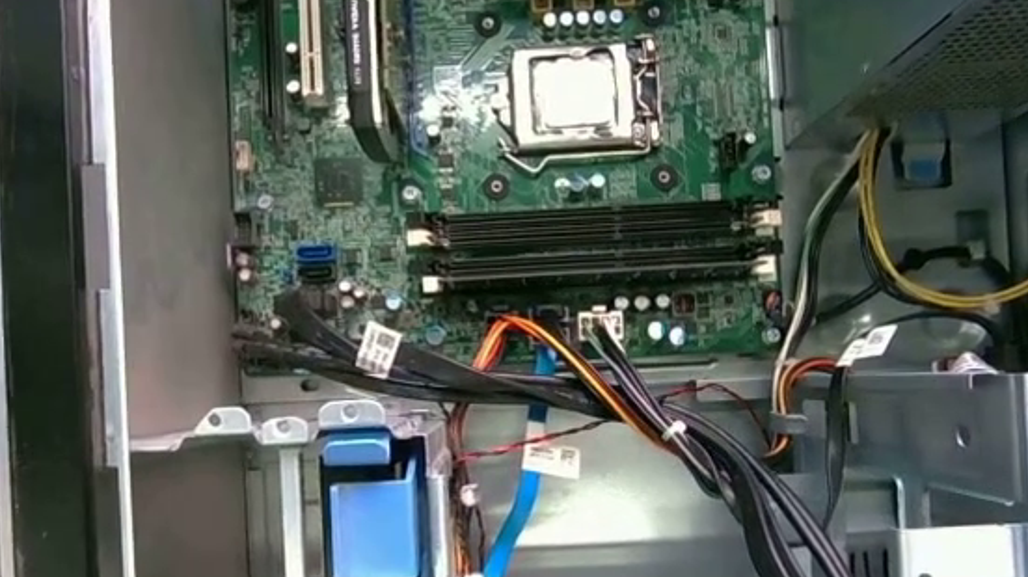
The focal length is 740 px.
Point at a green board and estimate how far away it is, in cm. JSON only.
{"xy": [306, 185], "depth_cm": 33.4}
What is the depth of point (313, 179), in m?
0.334
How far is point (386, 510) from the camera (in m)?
0.192
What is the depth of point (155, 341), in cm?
25.4
